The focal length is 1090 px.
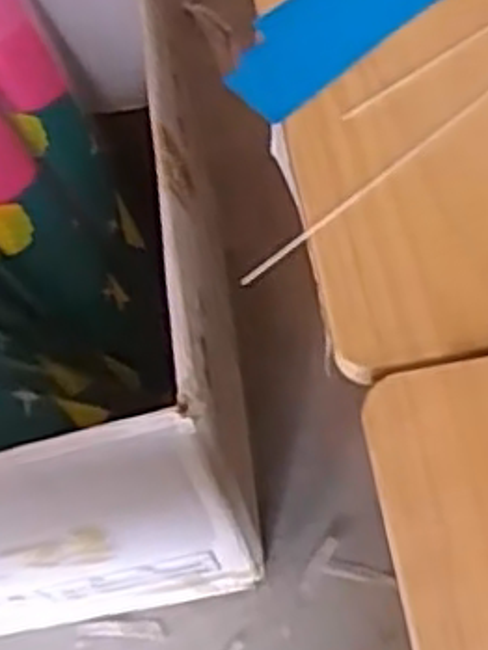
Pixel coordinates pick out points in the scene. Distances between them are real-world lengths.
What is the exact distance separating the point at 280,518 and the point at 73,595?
0.19 meters

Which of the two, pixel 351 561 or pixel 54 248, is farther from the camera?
pixel 351 561

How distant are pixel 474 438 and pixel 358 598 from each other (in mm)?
520

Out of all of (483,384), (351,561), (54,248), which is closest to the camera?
(483,384)

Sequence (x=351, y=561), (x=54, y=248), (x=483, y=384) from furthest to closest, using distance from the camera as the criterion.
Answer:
(x=351, y=561), (x=54, y=248), (x=483, y=384)

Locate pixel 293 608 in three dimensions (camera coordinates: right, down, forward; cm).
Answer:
(4.3, 23.7, 94.1)

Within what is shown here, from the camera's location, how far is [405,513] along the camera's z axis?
43.9cm

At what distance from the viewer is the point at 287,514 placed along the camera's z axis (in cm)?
96.3

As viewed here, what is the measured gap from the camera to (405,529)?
0.44 meters

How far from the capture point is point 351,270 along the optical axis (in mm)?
488

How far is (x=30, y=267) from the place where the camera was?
755 mm

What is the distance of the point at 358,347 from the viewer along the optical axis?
0.47 meters

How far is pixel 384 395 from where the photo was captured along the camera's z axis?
1.504 feet

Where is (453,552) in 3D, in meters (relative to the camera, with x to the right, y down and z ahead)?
(0.082, 0.089, 0.430)

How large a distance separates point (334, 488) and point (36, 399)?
38.5 centimetres

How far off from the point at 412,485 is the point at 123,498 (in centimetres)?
26.2

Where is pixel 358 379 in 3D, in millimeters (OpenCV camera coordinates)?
(50, 23, 471)

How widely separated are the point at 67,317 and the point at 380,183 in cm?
34.4

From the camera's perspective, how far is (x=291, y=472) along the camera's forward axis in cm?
97.6

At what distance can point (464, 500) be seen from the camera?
1.436 feet

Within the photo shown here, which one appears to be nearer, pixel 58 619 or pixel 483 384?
pixel 483 384

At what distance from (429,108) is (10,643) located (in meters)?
0.65
